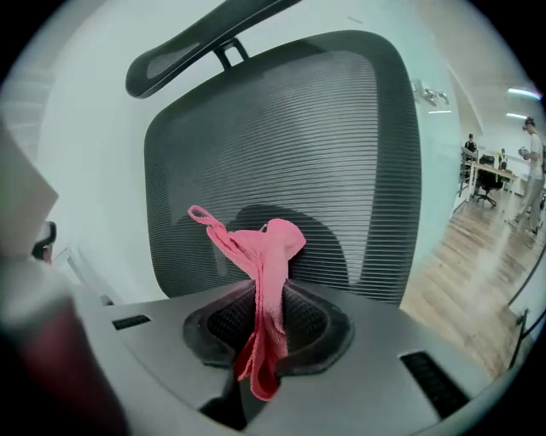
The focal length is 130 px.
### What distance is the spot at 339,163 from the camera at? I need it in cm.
Looks like 11.7 centimeters.

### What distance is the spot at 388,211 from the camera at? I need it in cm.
Looks like 9.9 centimeters.

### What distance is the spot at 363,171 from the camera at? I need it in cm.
Looks like 10.9 centimeters.

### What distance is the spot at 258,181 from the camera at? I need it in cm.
Looks like 14.9 centimeters.

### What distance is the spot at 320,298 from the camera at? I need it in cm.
Looks like 6.6 centimeters.

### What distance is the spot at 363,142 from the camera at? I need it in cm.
Looks like 10.7 centimeters.

